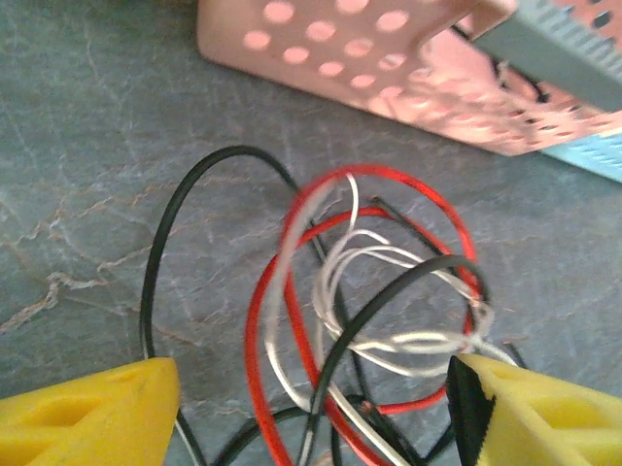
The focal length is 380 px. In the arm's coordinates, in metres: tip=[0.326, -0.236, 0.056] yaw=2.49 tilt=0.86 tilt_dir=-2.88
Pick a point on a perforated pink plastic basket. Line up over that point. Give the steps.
Perforated pink plastic basket: at (383, 57)
Spot straight below the gripper: (240, 357)
Error right in the picture: about 0.029 m
Error up in the picture: about 0.099 m
Picture right, in the arm's axes = (cos(yaw), sin(yaw)) = (cos(2.49), sin(2.49)) = (-0.795, 0.606)
Picture up, in the arm's axes = (-sin(yaw), cos(yaw)) = (-0.606, -0.795)
Move = error right * picture right + error up * picture up = 0.029 * (-0.795, 0.606) + 0.099 * (-0.606, -0.795) = (-0.083, -0.061) m
New position = tip + move = (0.326, -0.236) + (-0.083, -0.061) = (0.243, -0.297) m
Length of the move = sqrt((-0.083)^2 + (-0.061)^2) = 0.103 m
Lined up before moving (within 0.02 m)? 0.103 >= 0.02, so no
